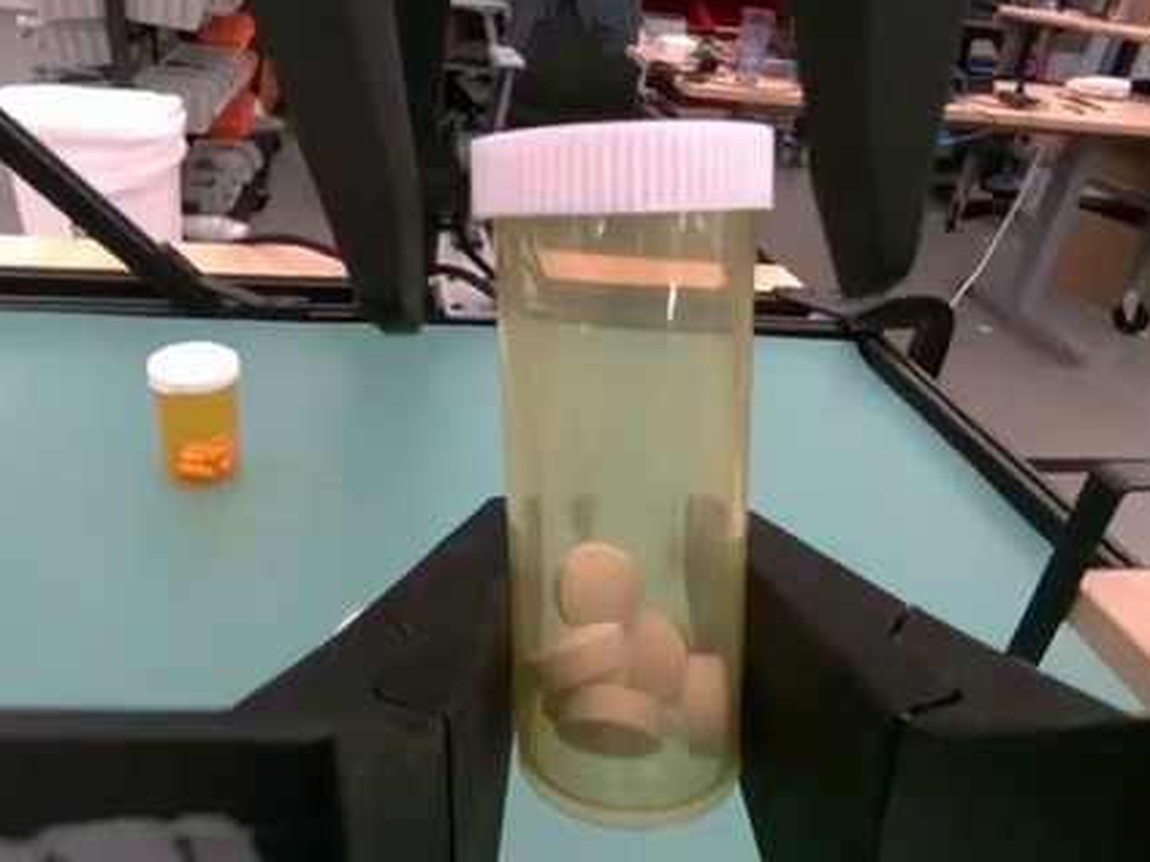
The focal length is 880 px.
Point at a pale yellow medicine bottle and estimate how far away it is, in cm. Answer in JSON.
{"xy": [630, 483], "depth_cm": 7.5}
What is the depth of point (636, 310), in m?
0.072
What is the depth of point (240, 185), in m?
3.035
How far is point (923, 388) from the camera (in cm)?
62.3
